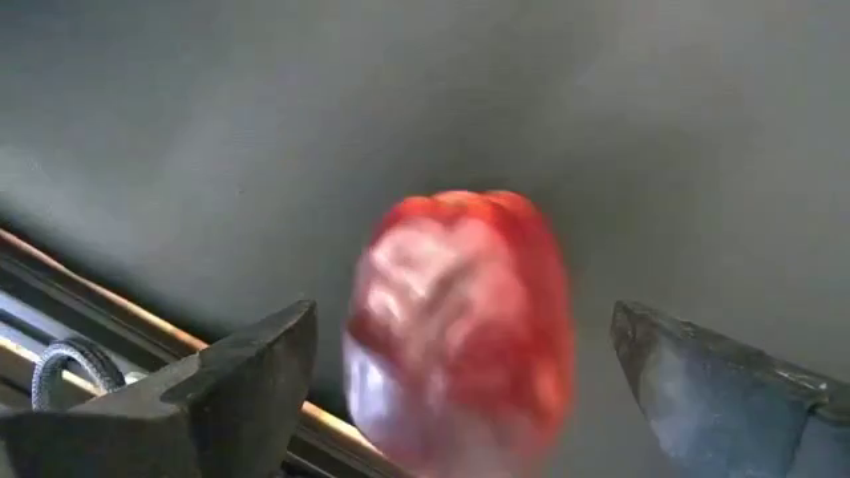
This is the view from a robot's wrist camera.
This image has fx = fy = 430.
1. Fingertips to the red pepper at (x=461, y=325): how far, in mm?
5 millimeters.
